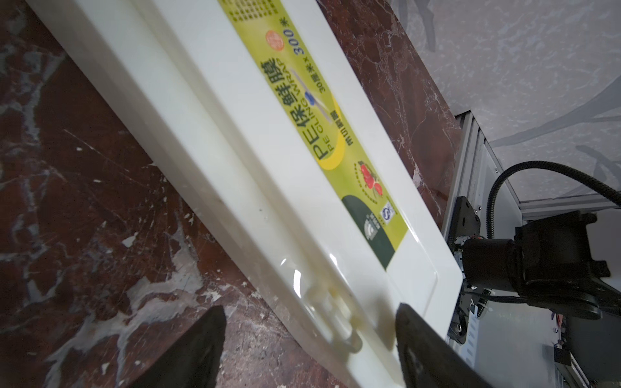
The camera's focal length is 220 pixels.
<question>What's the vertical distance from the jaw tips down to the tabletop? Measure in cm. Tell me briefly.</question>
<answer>The tool tip's height over the tabletop is 8.0 cm.</answer>
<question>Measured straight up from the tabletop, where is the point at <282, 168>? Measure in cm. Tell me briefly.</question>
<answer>The point at <282, 168> is 9.7 cm above the tabletop.</answer>
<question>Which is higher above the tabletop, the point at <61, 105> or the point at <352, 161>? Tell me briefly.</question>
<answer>The one that's higher is the point at <352, 161>.</answer>
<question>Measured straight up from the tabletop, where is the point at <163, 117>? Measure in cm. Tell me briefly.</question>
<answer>The point at <163, 117> is 7.8 cm above the tabletop.</answer>
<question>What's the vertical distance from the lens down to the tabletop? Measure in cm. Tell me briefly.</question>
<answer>The camera is 16.7 cm above the tabletop.</answer>
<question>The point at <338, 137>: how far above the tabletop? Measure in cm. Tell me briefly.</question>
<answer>Measured up from the tabletop, the point at <338, 137> is at 9.6 cm.</answer>
